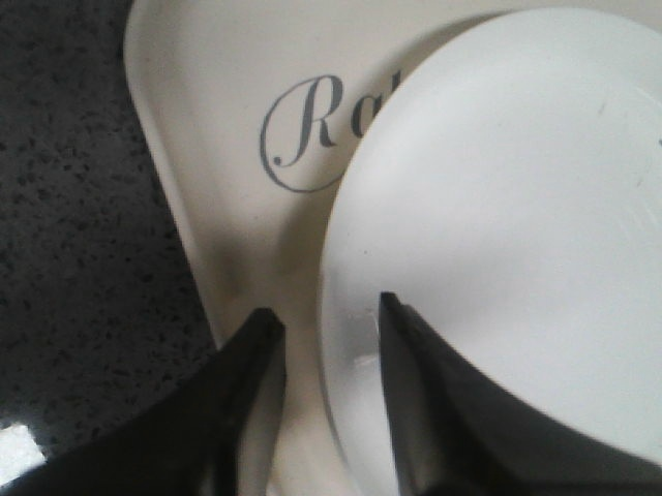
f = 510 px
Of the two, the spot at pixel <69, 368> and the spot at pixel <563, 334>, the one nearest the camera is the spot at pixel <69, 368>.
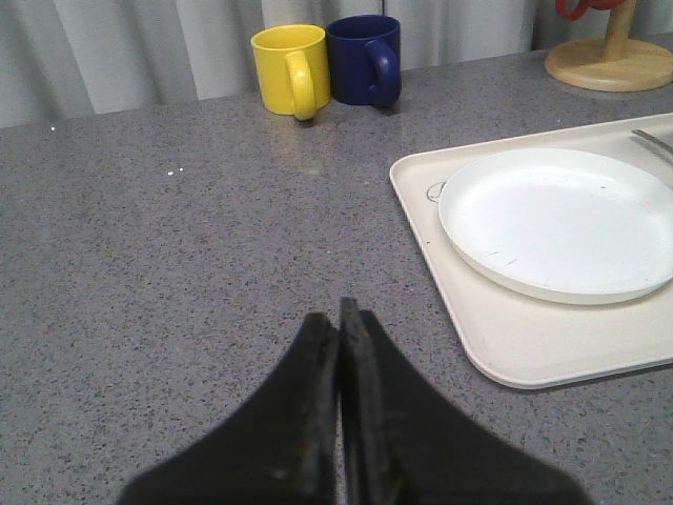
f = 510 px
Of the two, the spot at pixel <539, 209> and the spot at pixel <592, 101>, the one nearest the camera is the spot at pixel <539, 209>.
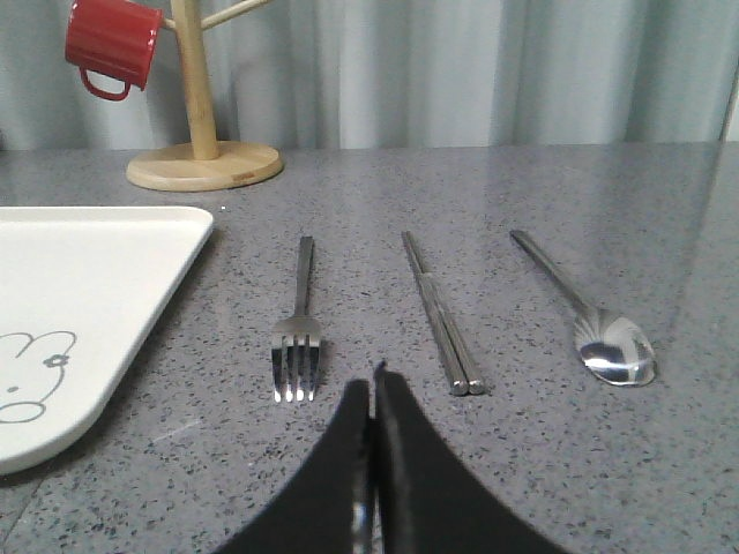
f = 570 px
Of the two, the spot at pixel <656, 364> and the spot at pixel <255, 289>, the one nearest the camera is the spot at pixel <656, 364>.
